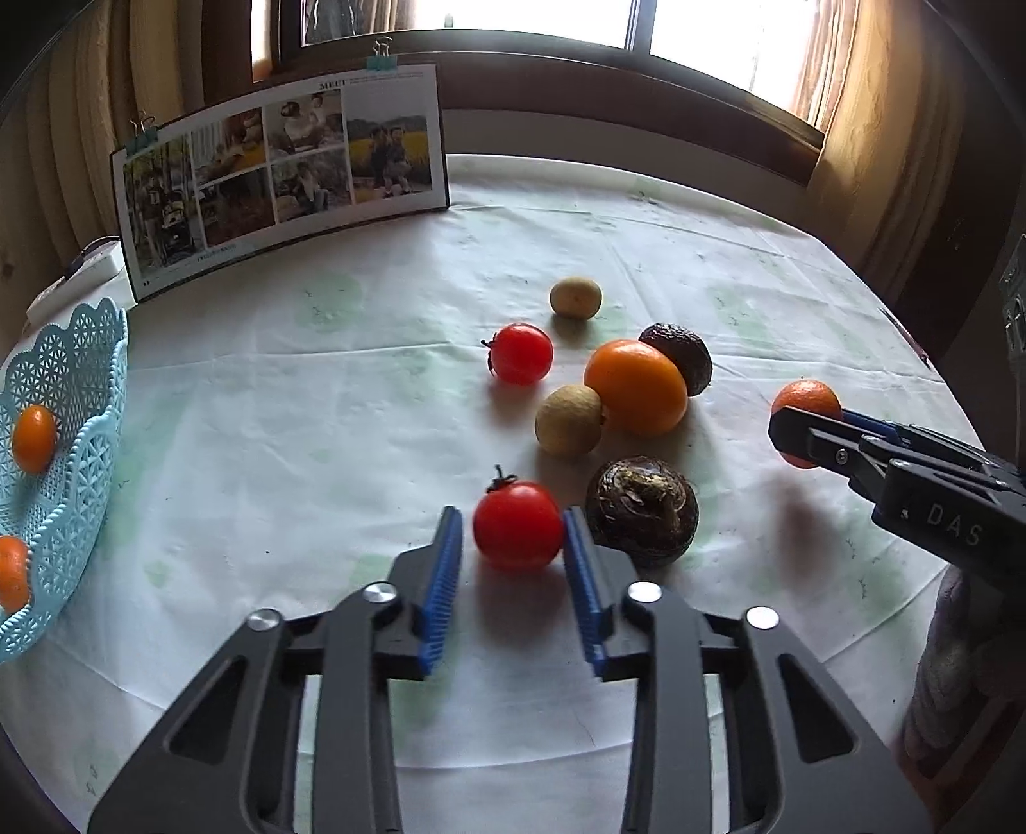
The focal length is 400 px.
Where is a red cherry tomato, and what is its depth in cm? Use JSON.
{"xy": [518, 525], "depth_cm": 11.0}
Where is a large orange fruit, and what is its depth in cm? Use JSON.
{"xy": [634, 384], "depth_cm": 14.5}
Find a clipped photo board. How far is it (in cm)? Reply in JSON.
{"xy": [281, 179], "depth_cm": 23.0}
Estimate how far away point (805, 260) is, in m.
0.363
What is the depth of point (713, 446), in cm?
16.4
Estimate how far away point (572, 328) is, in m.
0.210
